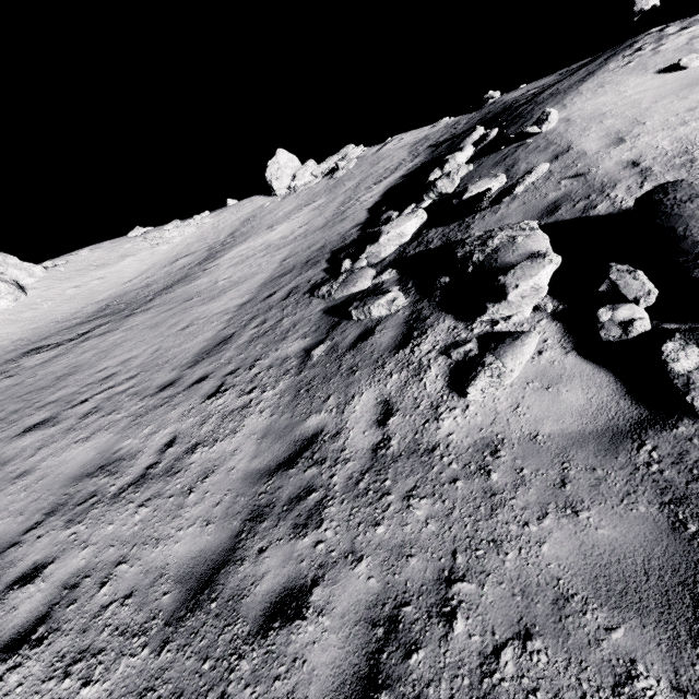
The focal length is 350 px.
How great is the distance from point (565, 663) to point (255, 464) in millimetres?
4026

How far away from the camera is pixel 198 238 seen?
28.3 metres

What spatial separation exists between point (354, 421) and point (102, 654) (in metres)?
3.55

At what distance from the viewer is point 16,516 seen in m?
5.99

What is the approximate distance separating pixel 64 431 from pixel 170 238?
27.2 m

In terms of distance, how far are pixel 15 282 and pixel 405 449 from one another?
33.1m

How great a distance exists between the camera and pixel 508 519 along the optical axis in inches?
120

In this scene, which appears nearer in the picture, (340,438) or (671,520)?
(671,520)

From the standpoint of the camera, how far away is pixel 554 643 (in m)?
2.29

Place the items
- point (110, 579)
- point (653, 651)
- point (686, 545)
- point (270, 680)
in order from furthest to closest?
point (110, 579) > point (270, 680) > point (686, 545) > point (653, 651)

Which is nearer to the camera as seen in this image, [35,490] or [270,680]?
[270,680]

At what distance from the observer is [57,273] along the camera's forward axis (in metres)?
27.7

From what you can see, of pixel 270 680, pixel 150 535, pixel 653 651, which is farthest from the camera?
pixel 150 535

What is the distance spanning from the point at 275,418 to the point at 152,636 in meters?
2.98

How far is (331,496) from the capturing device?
4.07m

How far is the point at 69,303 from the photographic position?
2366 cm

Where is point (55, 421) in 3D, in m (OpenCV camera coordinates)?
(-7.55, 1.84, 8.97)

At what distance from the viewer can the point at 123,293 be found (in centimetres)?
2231

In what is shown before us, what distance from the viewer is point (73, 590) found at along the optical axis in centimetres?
429

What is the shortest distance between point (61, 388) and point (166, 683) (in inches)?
437

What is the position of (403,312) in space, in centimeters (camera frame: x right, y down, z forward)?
(97, -65, 625)

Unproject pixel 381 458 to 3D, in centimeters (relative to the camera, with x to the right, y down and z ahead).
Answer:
(39, 132, 425)

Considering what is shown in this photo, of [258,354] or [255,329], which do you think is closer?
[258,354]
